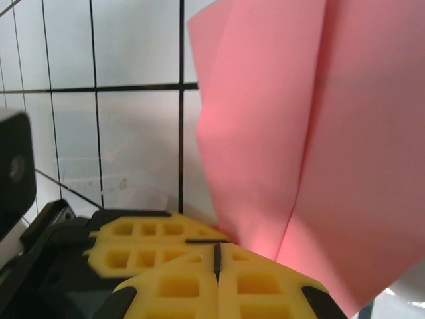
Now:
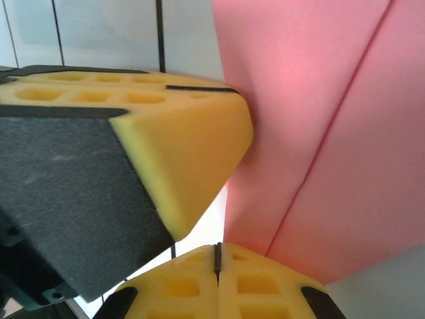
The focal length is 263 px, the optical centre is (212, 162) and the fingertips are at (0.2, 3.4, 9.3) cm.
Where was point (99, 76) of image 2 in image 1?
[141, 222]
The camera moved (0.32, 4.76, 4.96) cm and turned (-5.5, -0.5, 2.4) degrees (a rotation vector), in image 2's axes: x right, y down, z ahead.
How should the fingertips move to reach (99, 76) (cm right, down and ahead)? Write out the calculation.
Same point in image 1: (141, 222)
Lens distortion: small
Corrected for the turn = (141, 222) rotated by (5.5, 0.5, -2.4) degrees = (147, 199)
Parallax in y = 199 - 76 = 123 px
Pixels from centre = 199 - 162 = 37 px
Depth = (focal length · move down - pixels from centre · move ahead) / parallax = (263 · 4.76 - 37 · 4.96) / 123 = (1251.88 - 183.52) / 123 = 1068.36 / 123 = 8.7 cm
Right of the camera = (x - centre x) · depth / focal length = (99 - 212) · 8.7 / 263 = -3.7 cm
Down from the camera = (y - centre y) · depth / focal length = (76 - 162) · 8.7 / 263 = -2.8 cm
From the fingertips = (right, down, depth) - fingertips = (-3.7, -2.8, 8.7) - (0.2, 3.4, 9.3) = (-3.9, -6.2, -0.6) cm
Is that point where the fingertips would close? no
